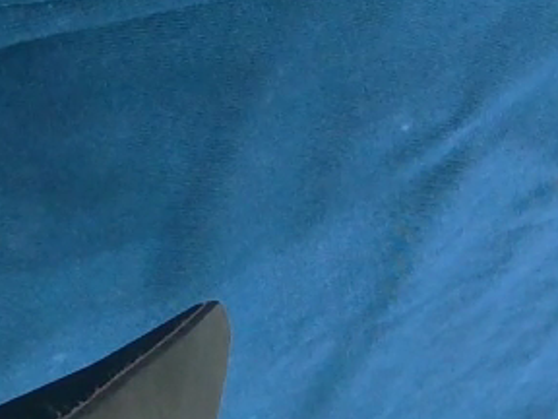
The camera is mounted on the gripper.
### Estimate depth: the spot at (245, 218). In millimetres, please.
Close to 174 mm.

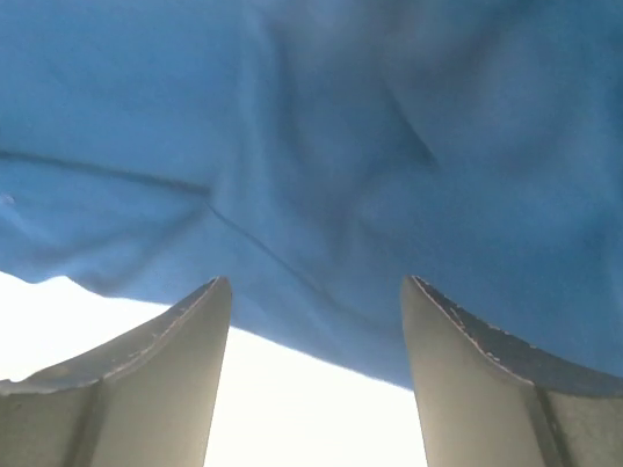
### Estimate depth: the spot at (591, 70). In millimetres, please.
Close to 187 mm.

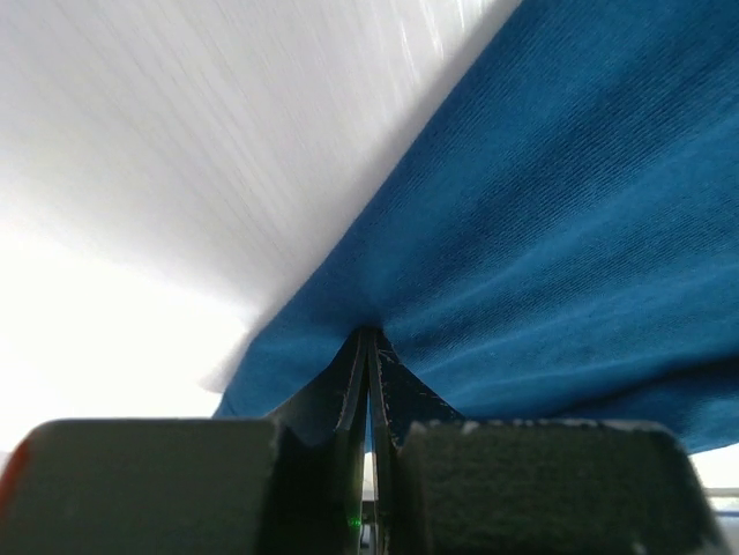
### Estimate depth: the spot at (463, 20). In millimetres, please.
Close to 64 mm.

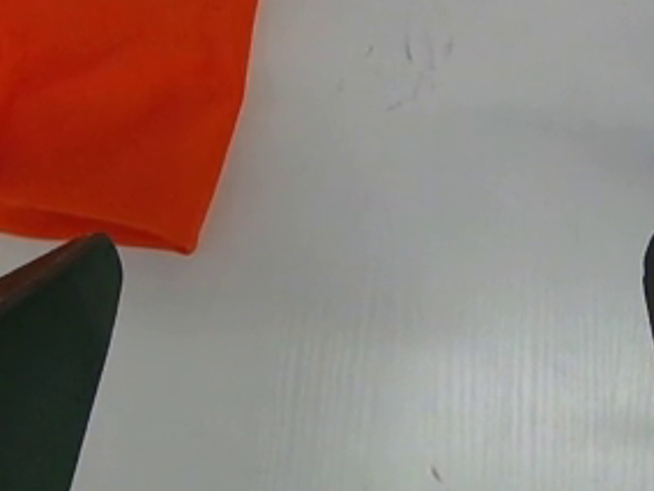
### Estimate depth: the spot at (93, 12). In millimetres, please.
Close to 430 mm.

